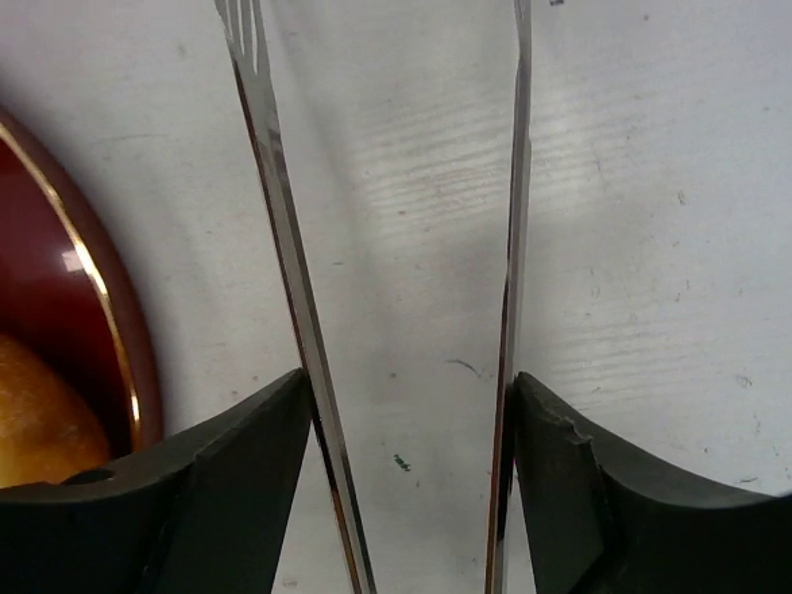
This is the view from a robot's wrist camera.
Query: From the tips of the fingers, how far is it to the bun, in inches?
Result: 4.5 in.
